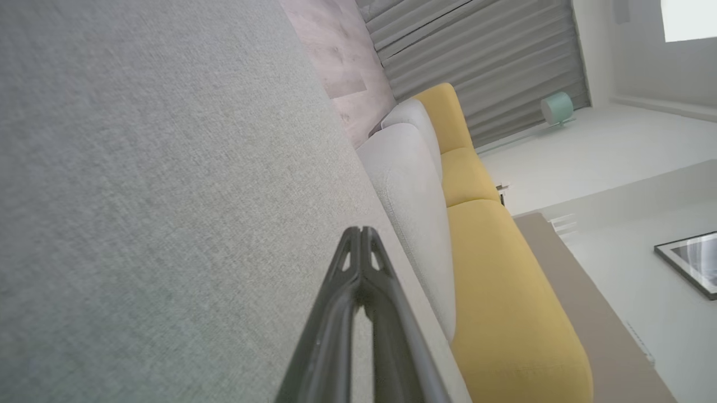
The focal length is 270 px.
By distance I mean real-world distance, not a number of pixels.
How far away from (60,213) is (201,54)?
140 millimetres

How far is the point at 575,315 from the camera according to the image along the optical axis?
107.3cm

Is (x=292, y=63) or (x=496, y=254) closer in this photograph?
(x=292, y=63)

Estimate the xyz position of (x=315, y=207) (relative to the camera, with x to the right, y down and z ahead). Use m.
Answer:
(-0.038, -0.005, 0.242)

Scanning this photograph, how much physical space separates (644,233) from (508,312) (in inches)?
55.67

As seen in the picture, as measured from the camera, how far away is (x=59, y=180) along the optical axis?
0.098 meters

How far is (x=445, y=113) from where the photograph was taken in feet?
8.498

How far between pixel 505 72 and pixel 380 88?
1543mm

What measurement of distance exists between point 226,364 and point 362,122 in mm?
1800

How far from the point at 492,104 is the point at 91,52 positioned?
374.5 cm

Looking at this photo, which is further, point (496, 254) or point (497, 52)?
point (497, 52)

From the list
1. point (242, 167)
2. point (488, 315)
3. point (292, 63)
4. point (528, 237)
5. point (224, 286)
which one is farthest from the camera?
point (528, 237)

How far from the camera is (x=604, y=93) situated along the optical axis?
9.430 feet

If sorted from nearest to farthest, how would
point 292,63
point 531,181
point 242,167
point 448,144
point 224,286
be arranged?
point 224,286 < point 242,167 < point 292,63 < point 531,181 < point 448,144

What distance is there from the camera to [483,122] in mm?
3328

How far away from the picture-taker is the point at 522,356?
0.738 meters

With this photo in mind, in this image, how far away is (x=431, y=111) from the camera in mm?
2619

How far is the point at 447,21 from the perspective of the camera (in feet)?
9.701

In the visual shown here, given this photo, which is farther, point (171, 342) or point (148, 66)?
point (148, 66)

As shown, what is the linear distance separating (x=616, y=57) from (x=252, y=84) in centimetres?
401.7

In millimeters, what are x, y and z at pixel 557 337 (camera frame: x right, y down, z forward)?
(561, 352, 749)

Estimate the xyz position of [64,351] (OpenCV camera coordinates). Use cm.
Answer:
(-10.1, 4.8, 8.7)

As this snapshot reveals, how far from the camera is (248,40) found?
24.3cm
